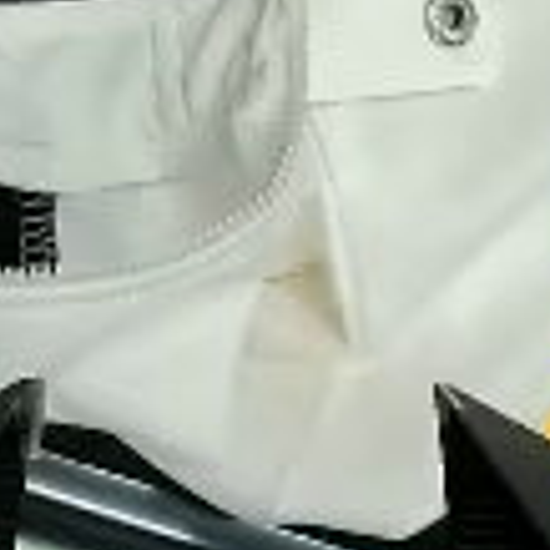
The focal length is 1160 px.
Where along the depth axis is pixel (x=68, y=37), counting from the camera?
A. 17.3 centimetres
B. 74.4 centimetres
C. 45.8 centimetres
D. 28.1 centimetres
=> D. 28.1 centimetres
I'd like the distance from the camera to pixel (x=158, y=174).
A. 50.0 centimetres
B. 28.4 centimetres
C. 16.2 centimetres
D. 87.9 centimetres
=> B. 28.4 centimetres
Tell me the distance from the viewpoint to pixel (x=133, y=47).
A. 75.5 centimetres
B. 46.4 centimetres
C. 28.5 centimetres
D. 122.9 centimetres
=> C. 28.5 centimetres
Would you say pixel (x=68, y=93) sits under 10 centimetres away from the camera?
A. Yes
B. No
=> B. No
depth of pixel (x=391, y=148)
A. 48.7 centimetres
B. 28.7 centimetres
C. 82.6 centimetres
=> B. 28.7 centimetres
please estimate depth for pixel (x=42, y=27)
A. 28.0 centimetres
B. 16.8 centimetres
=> A. 28.0 centimetres
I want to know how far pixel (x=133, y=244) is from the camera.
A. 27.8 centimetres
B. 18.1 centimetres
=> A. 27.8 centimetres
